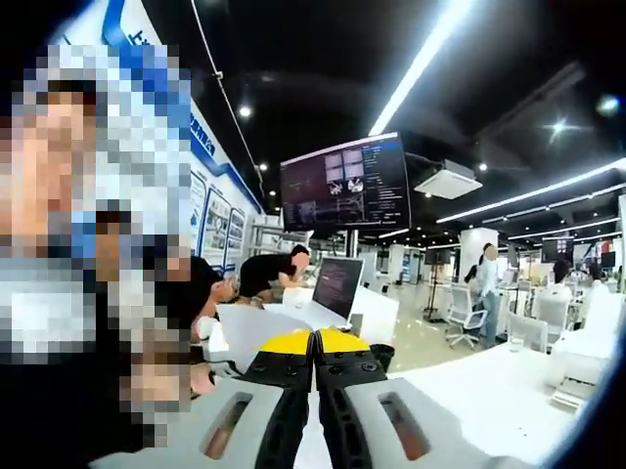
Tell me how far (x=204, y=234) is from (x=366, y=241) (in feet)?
12.515

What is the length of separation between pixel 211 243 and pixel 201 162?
117.8 centimetres

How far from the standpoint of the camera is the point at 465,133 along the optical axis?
1.886 meters

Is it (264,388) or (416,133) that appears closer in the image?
(264,388)

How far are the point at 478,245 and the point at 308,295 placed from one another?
5545 millimetres

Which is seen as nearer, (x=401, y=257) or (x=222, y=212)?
(x=222, y=212)

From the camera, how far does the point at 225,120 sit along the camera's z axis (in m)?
2.310

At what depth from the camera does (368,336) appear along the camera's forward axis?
6.111 feet

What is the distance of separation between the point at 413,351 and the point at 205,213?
3466 millimetres

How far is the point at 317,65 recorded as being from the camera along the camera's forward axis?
1.495 m

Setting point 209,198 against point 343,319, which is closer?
point 343,319

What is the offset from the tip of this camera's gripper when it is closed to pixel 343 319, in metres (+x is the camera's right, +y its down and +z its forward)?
(0.094, 0.238, 0.558)

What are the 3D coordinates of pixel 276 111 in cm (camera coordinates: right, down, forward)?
(-48.3, -161.3, 224.9)

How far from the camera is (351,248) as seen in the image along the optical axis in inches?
34.74

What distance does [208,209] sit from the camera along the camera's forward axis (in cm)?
249.6

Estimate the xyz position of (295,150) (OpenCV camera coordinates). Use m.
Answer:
(-0.299, -1.427, 3.165)

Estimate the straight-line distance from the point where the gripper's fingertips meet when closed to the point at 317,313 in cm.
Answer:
70.3

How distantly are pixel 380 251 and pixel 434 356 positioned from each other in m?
3.074

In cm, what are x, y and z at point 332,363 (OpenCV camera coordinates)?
(0.7, 4.8, 6.8)

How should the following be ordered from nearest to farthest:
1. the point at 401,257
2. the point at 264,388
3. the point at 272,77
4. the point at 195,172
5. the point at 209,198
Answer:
the point at 264,388, the point at 272,77, the point at 195,172, the point at 209,198, the point at 401,257

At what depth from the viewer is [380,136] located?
66.7cm

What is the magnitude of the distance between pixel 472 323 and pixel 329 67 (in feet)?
11.577

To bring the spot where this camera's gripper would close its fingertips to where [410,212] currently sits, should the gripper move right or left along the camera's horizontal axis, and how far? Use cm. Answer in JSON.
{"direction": "right", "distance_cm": 32.3}

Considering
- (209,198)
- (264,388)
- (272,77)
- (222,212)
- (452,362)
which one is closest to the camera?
(264,388)

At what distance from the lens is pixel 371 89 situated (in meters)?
1.694

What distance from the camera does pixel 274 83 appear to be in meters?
1.769

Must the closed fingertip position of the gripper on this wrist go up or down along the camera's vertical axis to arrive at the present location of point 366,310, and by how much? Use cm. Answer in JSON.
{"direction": "down", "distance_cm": 66.1}
